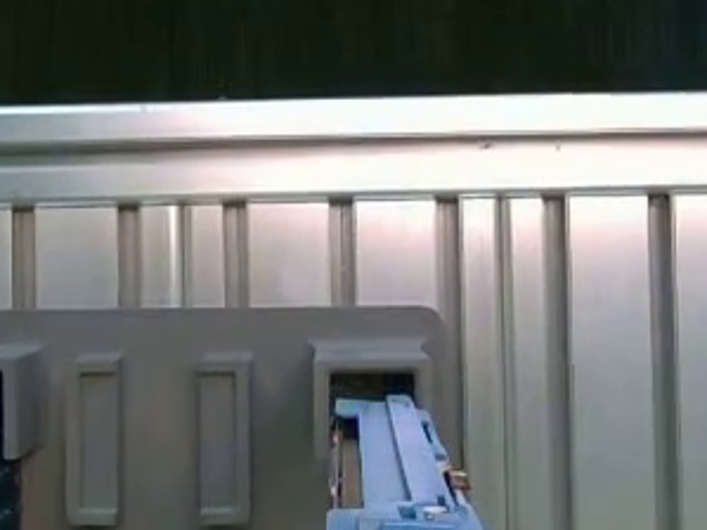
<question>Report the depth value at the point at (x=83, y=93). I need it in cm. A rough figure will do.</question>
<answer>115</answer>
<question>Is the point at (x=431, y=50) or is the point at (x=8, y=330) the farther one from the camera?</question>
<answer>point at (x=431, y=50)</answer>
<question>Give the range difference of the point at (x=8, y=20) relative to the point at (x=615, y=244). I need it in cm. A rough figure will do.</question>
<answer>79</answer>
